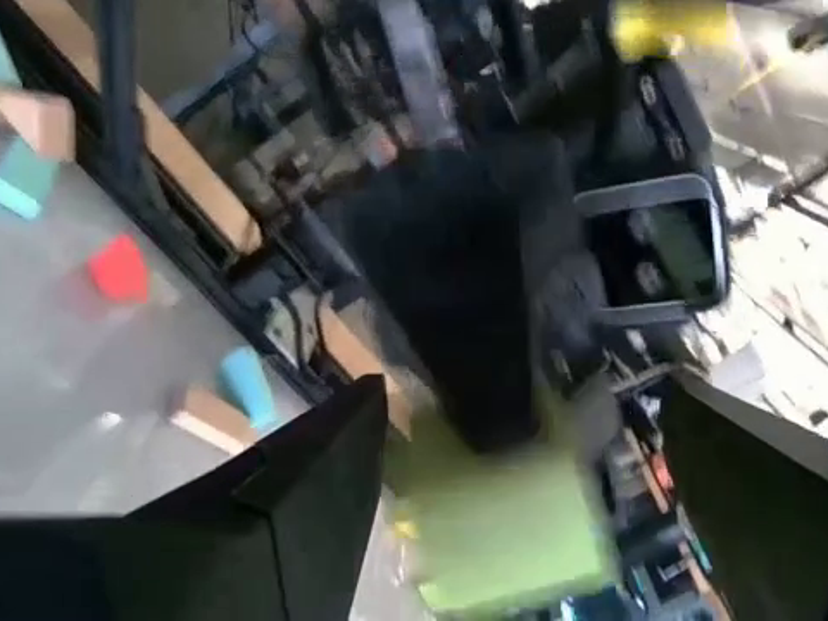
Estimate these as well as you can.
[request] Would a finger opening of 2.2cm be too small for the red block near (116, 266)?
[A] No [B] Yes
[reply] B
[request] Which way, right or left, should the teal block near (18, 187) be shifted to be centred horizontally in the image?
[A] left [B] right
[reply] B
